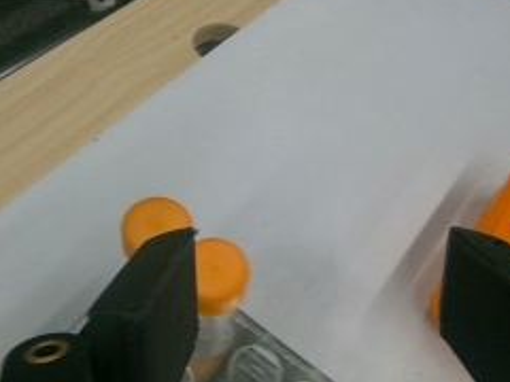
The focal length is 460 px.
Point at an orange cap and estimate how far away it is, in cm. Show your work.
Position in the image: (224, 268)
Endpoints: (223, 240), (223, 313)
Apparent size = 313 - 240 = 73 px
True size: about 2.1 cm
Distance = focal length * true size / apparent size = 460 * 2.1 / 73 = 13.2 cm
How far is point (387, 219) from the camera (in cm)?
30.6
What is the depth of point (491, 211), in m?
0.266
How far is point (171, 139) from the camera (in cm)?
30.5
